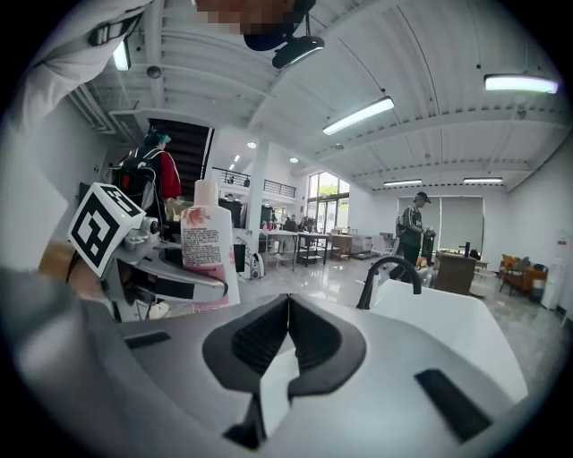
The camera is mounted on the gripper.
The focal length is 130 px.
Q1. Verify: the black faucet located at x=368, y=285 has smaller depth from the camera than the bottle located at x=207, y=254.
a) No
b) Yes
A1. a) No

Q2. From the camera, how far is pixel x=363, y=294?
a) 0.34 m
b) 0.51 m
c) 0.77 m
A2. b) 0.51 m

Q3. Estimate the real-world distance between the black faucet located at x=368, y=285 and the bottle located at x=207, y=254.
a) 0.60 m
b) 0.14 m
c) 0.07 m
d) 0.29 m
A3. a) 0.60 m

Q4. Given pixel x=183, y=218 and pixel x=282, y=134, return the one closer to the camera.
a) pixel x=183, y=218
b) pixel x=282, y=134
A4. a) pixel x=183, y=218

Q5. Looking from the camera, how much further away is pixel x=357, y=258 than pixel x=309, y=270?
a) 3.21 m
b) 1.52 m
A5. b) 1.52 m

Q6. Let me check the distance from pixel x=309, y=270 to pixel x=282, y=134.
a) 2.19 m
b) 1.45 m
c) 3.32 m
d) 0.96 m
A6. c) 3.32 m

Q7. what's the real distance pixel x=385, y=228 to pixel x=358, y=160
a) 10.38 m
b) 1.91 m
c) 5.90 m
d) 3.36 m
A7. d) 3.36 m

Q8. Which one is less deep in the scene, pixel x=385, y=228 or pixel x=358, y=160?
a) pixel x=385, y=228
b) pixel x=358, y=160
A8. b) pixel x=358, y=160

